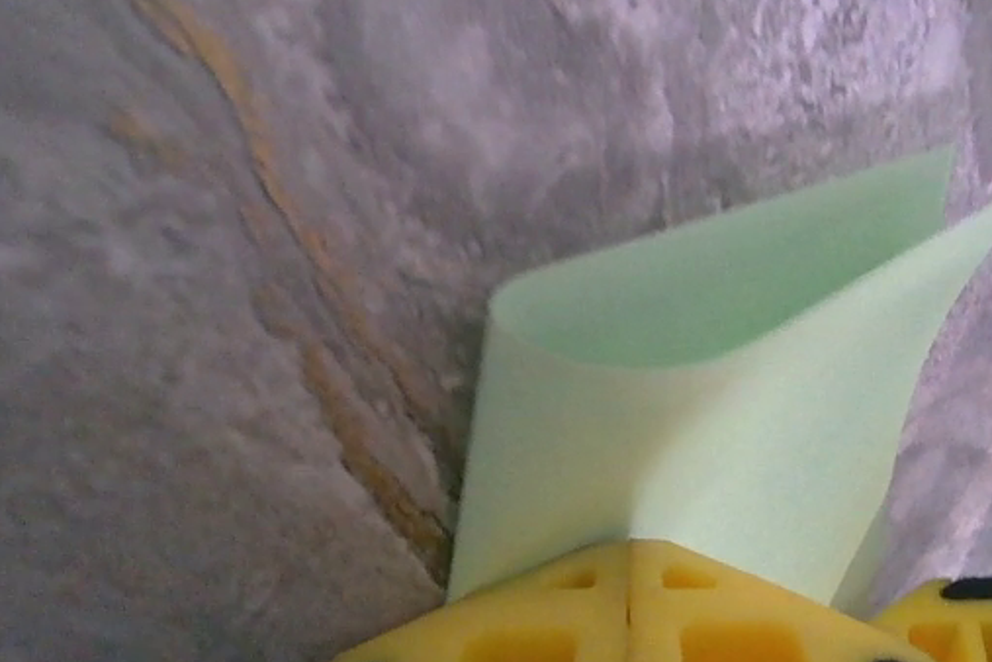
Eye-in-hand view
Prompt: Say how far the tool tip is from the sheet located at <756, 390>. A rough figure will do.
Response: The gap is 3 cm.

